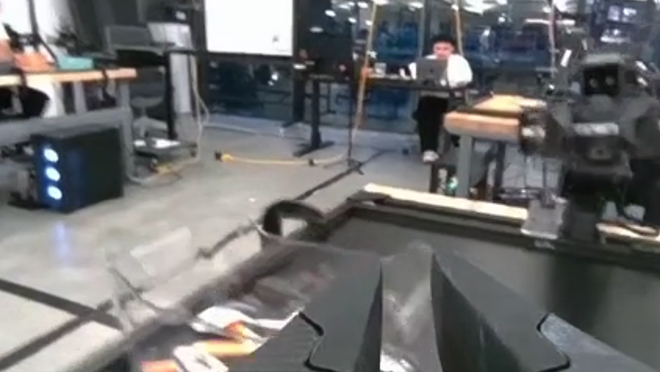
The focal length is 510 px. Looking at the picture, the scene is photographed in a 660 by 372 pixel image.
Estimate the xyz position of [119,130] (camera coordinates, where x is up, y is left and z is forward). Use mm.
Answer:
(366, 1380, 3419)

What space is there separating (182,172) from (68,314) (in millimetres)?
2112

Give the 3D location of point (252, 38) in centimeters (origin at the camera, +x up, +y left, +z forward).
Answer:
(136.1, 70.4, 471.0)

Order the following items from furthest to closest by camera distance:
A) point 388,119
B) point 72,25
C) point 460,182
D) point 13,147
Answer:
point 388,119 → point 72,25 → point 13,147 → point 460,182

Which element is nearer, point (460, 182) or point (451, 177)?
point (460, 182)

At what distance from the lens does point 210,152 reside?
465.6cm

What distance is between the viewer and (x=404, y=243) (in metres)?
0.73

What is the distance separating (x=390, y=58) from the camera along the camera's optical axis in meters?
4.33

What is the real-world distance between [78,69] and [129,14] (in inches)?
36.65

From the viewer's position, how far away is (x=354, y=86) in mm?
4166

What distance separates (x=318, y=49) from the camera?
413.1cm

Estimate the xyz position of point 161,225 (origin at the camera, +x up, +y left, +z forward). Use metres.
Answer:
(-0.230, 0.962, 2.977)

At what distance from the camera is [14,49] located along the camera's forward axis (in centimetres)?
343.4

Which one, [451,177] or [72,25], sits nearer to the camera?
[451,177]

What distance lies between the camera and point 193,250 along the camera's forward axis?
0.52m

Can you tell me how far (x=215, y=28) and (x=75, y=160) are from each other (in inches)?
86.62

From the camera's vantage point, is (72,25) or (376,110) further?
(376,110)

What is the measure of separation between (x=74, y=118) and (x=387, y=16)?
2627 mm

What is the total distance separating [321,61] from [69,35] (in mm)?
1908

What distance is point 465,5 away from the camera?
424.4cm

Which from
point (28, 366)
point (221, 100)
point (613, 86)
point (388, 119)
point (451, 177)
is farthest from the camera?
point (221, 100)

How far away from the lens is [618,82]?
55.2 cm

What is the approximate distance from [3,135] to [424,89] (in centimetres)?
272.9
